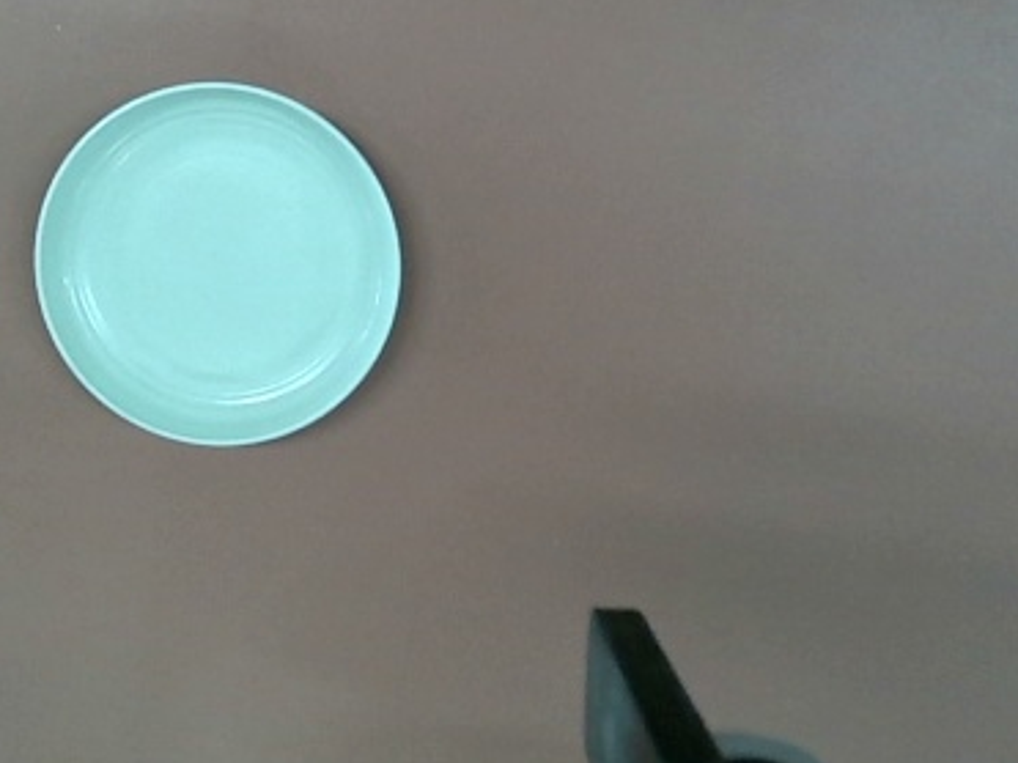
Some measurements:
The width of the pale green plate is 20.0 centimeters.
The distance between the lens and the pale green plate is 59.2 centimeters.
